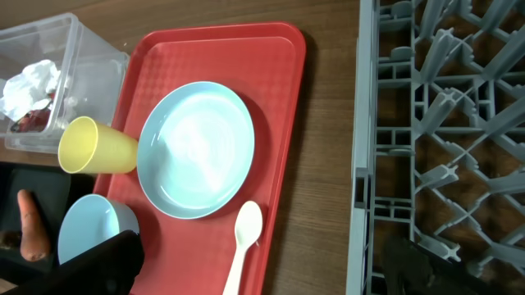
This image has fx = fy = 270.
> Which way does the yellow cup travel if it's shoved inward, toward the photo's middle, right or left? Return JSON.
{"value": "right"}
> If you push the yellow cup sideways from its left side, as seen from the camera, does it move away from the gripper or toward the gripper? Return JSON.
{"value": "toward the gripper"}
